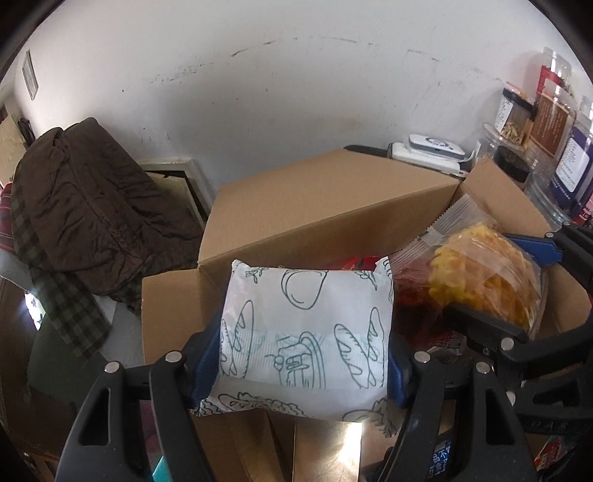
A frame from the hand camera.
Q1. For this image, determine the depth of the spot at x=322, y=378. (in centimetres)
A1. approximately 7.0 centimetres

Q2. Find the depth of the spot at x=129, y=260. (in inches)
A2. approximately 18.1 inches

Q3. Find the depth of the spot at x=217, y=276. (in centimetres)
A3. approximately 14.6 centimetres

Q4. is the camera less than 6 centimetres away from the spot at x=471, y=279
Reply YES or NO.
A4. NO

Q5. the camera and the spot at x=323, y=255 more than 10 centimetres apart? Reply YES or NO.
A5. YES

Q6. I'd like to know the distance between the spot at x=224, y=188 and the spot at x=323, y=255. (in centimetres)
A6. approximately 20.8 centimetres

